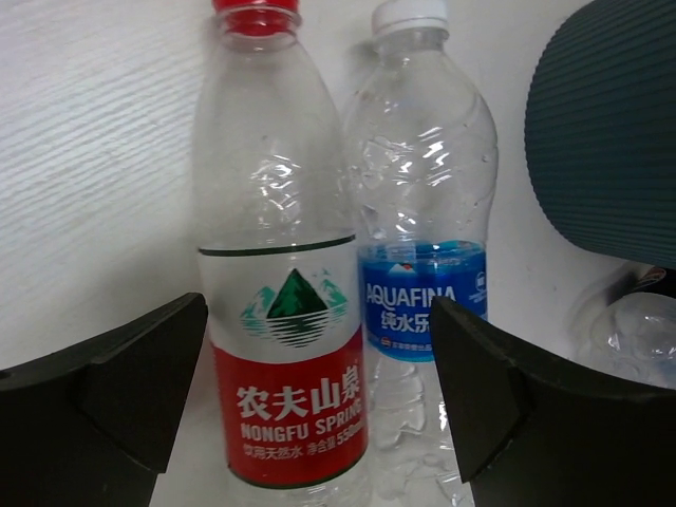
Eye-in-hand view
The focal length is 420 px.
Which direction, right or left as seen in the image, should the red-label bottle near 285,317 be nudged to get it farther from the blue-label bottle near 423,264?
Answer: Left
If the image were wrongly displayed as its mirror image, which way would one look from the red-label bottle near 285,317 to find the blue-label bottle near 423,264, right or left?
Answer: Left
